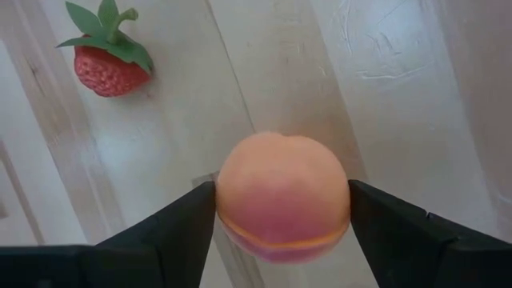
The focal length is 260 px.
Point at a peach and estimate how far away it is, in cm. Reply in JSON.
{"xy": [283, 195], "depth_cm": 8.8}
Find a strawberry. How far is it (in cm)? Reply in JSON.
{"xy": [113, 60], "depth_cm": 11.2}
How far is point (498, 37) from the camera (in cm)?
9.9
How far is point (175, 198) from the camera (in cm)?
14.6
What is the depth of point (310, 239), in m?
0.09
